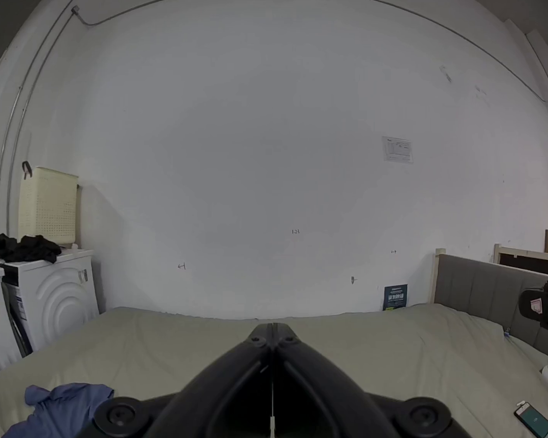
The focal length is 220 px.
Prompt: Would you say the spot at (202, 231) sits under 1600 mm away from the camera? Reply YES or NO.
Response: YES

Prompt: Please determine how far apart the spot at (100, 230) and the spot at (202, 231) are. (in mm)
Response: 759 mm

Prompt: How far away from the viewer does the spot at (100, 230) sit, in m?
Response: 1.151 m

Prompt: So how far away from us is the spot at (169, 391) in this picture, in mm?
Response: 460 mm

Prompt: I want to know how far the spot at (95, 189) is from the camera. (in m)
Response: 1.157 m

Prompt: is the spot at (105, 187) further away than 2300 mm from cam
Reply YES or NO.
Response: NO

